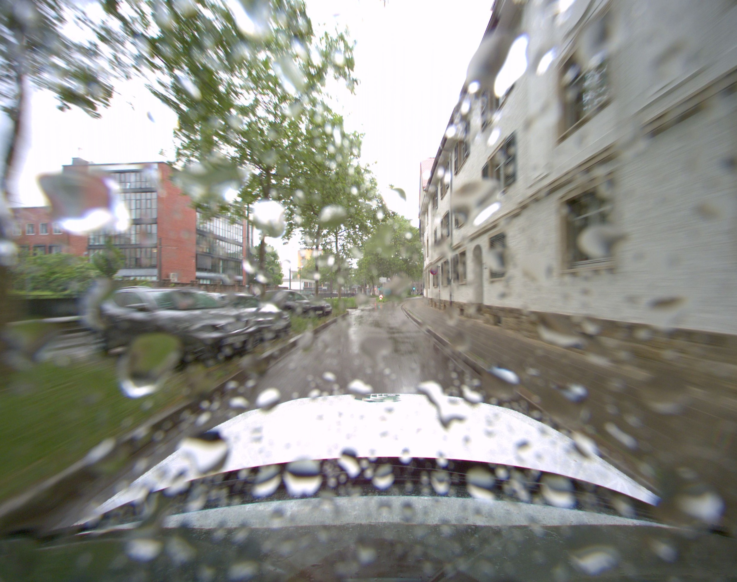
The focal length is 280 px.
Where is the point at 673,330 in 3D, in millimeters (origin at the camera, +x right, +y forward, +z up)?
(4184, 3849, -562)

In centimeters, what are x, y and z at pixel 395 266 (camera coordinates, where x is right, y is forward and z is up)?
(438, 5547, 454)

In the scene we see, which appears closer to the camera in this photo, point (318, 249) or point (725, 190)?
point (725, 190)

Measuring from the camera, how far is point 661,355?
3.96 meters

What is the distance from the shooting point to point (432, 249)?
23799 mm

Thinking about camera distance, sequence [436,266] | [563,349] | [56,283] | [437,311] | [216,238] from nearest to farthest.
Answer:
[563,349]
[437,311]
[436,266]
[56,283]
[216,238]

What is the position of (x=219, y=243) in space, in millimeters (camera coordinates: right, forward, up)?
(-25829, 46083, 7581)

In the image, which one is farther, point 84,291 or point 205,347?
point 84,291

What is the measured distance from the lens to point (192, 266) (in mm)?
39810

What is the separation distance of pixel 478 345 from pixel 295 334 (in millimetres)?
5113

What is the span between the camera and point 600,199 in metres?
5.42

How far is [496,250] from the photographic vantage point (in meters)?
9.80

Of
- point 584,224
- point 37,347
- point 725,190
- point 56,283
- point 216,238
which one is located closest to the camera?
point 725,190

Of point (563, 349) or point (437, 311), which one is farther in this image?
point (437, 311)

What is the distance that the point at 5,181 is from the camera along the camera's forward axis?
3.66 meters

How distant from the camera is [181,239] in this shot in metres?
37.9

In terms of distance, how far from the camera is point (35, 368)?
12.3ft

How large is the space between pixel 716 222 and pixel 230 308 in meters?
7.47

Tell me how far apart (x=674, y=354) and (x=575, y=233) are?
3.12 meters

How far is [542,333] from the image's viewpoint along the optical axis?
22.5ft

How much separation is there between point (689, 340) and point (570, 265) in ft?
9.16

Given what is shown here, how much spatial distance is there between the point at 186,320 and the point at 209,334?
47cm

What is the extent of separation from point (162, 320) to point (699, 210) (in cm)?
828
